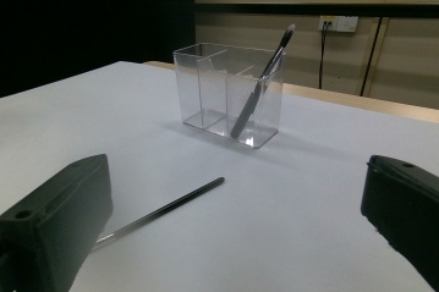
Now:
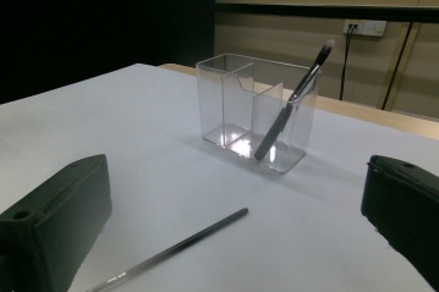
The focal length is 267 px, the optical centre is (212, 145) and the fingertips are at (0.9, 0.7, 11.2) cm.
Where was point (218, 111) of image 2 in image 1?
[195, 96]
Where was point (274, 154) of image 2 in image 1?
[248, 132]
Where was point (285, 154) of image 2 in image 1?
[258, 132]
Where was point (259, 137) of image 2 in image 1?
[234, 117]
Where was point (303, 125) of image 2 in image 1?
[273, 104]
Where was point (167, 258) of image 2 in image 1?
[151, 221]
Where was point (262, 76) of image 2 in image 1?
[234, 61]
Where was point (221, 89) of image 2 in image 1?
[197, 74]
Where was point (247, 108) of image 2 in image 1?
[221, 90]
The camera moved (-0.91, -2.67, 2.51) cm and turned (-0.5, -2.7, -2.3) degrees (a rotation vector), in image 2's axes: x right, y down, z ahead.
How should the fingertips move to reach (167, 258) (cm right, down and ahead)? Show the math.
Same point in image 1: (151, 221)
Lens distortion: small
With the camera's turn undone = (151, 221) rotated by (0.5, 2.7, 2.3) degrees = (161, 216)
Parallax in y = 216 − 258 = -42 px
Pixels from centre = 216 − 145 = 71 px
Depth = (focal length × move down − pixels from centre × move ahead) / parallax = (267 × (-2.67) − 71 × 2.51) / (-42) = (-712.89 − 178.21) / (-42) = -891.1 / (-42) = 21.2 cm
Right of the camera = (x − centre x) × depth / focal length = (167 − 212) × 21.2 / 267 = -3.6 cm
Down from the camera = (y − centre y) × depth / focal length = (258 − 145) × 21.2 / 267 = 9.0 cm
Offset = (right, down, depth) − fingertips = (-3.6, 9.0, 21.2) − (0.9, 0.7, 11.2) = (-4.5, 8.3, 10.0) cm
Between the fingers? no
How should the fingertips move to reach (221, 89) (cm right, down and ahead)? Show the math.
Same point in image 1: (197, 74)
Lens distortion: small
With the camera's turn undone = (197, 74) rotated by (0.5, 2.7, 2.3) degrees = (212, 71)
Parallax in y = 71 − 89 = -18 px
Pixels from centre = 71 − 145 = -74 px
Depth = (focal length × move down − pixels from centre × move ahead) / parallax = (267 × (-2.67) − (-74) × 2.51) / (-18) = (-712.89 − (-185.74)) / (-18) = -527.15 / (-18) = 29.3 cm
Right of the camera = (x − centre x) × depth / focal length = (221 − 212) × 29.3 / 267 = 1.0 cm
Down from the camera = (y − centre y) × depth / focal length = (89 − 145) × 29.3 / 267 = -6.1 cm
Offset = (right, down, depth) − fingertips = (1.0, -6.1, 29.3) − (0.9, 0.7, 11.2) = (0.1, -6.8, 18.1) cm
Between the fingers? no
